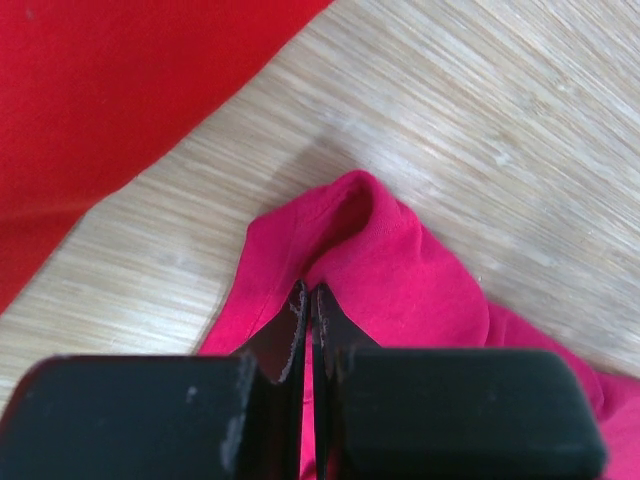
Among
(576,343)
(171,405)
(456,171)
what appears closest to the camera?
(171,405)

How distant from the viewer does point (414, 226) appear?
152 millimetres

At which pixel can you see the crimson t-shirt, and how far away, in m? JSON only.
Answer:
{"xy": [400, 271], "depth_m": 0.160}

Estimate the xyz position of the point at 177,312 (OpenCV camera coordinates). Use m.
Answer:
(-0.056, 0.027, 0.152)

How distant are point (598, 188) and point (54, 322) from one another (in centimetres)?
22.9

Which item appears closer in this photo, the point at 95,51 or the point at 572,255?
the point at 95,51

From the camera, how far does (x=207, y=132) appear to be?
126 mm

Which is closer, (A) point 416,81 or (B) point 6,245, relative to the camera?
(B) point 6,245

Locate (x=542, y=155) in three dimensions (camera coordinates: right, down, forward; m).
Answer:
(0.090, -0.035, 0.158)

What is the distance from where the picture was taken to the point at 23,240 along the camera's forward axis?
111mm

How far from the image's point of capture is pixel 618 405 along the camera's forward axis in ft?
0.768

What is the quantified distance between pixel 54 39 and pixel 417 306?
0.489 feet

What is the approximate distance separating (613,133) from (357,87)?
0.373 feet

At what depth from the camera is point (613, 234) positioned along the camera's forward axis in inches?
7.34

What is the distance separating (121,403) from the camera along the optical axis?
31 millimetres

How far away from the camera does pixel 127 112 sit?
9.4 cm

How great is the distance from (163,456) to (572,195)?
0.190m

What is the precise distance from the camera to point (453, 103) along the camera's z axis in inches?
5.50
